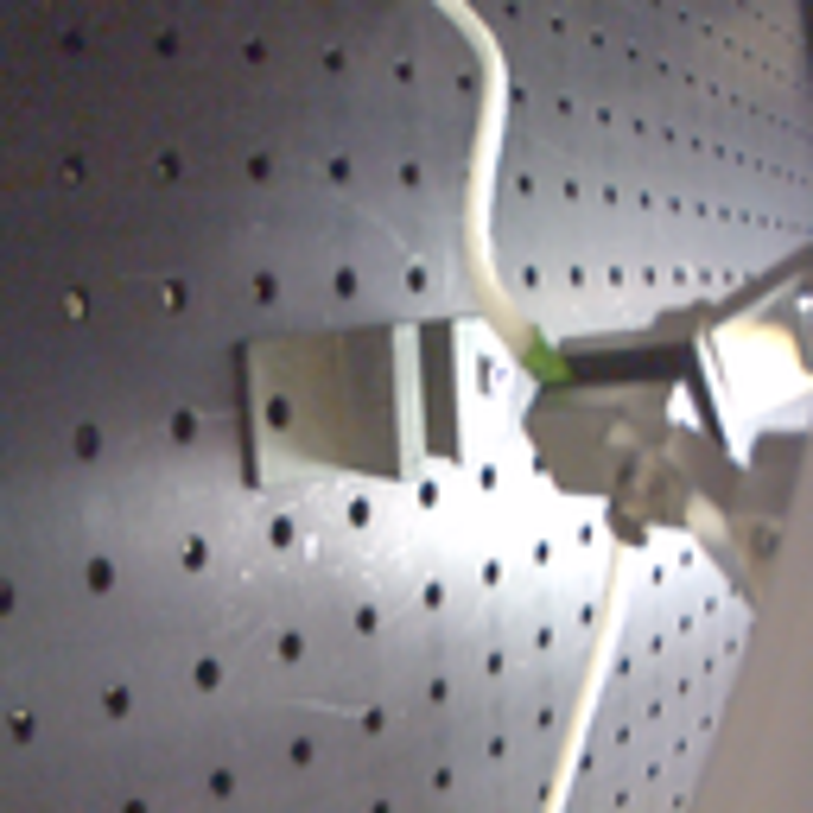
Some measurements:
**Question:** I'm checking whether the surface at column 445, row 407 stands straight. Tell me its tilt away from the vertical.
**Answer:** 4°

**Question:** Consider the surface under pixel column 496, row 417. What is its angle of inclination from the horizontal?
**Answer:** 4°

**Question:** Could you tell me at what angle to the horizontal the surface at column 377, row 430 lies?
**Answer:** 88°

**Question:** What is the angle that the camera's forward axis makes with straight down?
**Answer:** 35°

